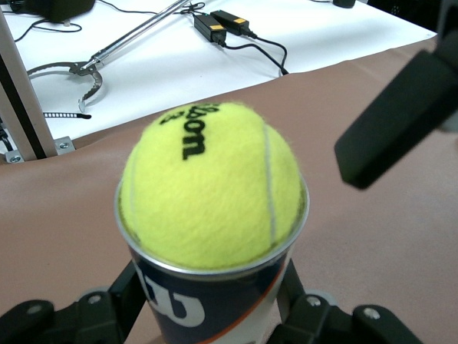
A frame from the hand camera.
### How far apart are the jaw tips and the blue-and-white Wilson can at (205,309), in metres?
0.063 m.

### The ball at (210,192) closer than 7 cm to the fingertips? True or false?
False.

